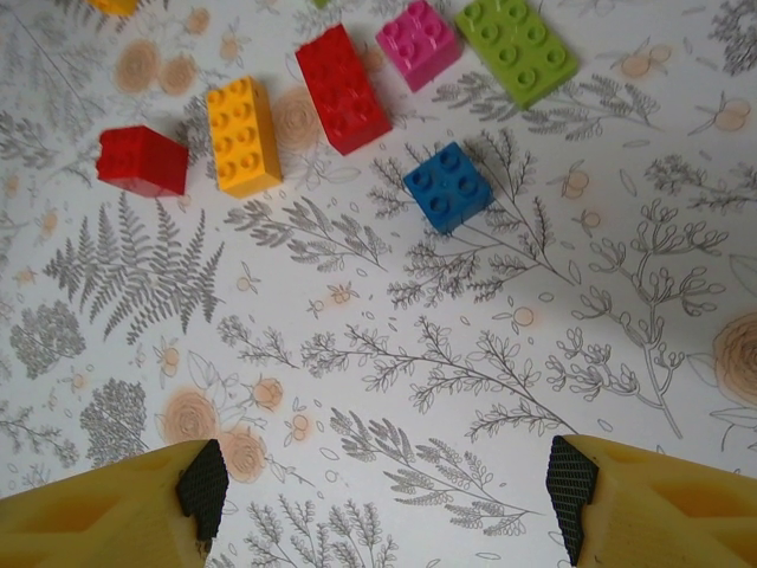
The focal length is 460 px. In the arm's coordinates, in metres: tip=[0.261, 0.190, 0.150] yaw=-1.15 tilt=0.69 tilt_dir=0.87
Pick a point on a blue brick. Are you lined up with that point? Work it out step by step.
Blue brick: pixel (447, 188)
Going straight down, the gripper lands at: (481, 402)
Offset right in the image ≈ -0.008 m
Offset up in the image ≈ 0.100 m
Image right, in the arm's axes = (cos(yaw), sin(yaw)) = (cos(-1.15), sin(-1.15)) = (0.408, -0.913)
Image up, in the arm's axes = (-sin(yaw), cos(yaw)) = (0.913, 0.408)
Move = offset right * image right + offset up * image up = -0.008 * (0.408, -0.913) + 0.100 * (0.913, 0.408) = (0.088, 0.048) m
Target = tip + move = (0.261, 0.190) + (0.088, 0.048) = (0.349, 0.238) m
Distance to move = sqrt(0.088^2 + 0.048^2) = 0.100 m
Lined up (within 0.02 m)? 0.100 >= 0.02, so no
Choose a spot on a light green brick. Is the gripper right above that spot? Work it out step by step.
Light green brick: pixel (511, 38)
Going straight down, the gripper lands at: (481, 402)
Offset right in the image ≈ 0.026 m
Offset up in the image ≈ 0.177 m
Image right, in the arm's axes = (cos(yaw), sin(yaw)) = (cos(-1.15), sin(-1.15)) = (0.408, -0.913)
Image up, in the arm's axes = (-sin(yaw), cos(yaw)) = (0.913, 0.408)
Move = offset right * image right + offset up * image up = 0.026 * (0.408, -0.913) + 0.177 * (0.913, 0.408) = (0.172, 0.048) m
Target = tip + move = (0.261, 0.190) + (0.172, 0.048) = (0.433, 0.238) m
Distance to move = sqrt(0.172^2 + 0.048^2) = 0.179 m
Lined up (within 0.02 m)? 0.179 >= 0.02, so no
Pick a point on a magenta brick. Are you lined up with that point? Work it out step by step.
Magenta brick: pixel (419, 42)
Going straight down, the gripper lands at: (481, 402)
Offset right in the image ≈ -0.019 m
Offset up in the image ≈ 0.180 m
Image right, in the arm's axes = (cos(yaw), sin(yaw)) = (cos(-1.15), sin(-1.15)) = (0.408, -0.913)
Image up, in the arm's axes = (-sin(yaw), cos(yaw)) = (0.913, 0.408)
Move = offset right * image right + offset up * image up = -0.019 * (0.408, -0.913) + 0.180 * (0.913, 0.408) = (0.157, 0.091) m
Target = tip + move = (0.261, 0.190) + (0.157, 0.091) = (0.418, 0.281) m
Distance to move = sqrt(0.157^2 + 0.091^2) = 0.181 m
Lined up (within 0.02 m)? 0.181 >= 0.02, so no
